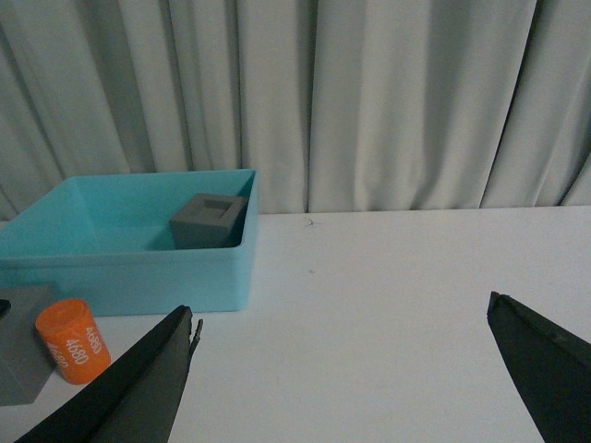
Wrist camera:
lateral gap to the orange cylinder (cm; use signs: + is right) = -22.8
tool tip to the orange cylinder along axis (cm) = 17.6
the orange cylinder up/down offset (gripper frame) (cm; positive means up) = -18.9
